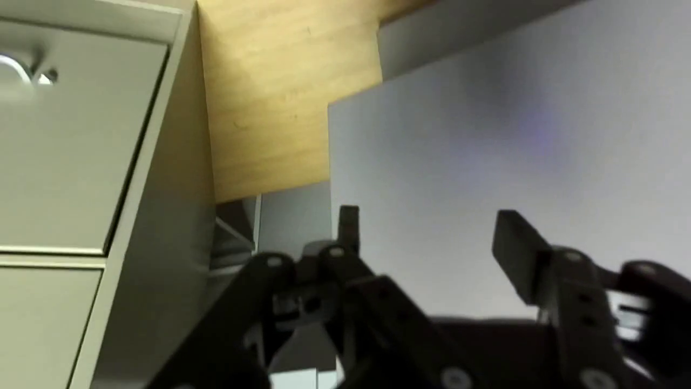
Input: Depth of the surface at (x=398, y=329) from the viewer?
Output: Approximately 8.3 cm.
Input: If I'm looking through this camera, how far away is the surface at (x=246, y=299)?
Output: Approximately 10.0 cm.
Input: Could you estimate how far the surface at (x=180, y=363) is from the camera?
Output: Approximately 8.0 cm.
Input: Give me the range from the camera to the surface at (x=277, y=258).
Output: Approximately 11.8 cm.
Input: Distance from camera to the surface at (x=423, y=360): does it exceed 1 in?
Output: Yes.
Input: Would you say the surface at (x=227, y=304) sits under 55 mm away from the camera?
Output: No.
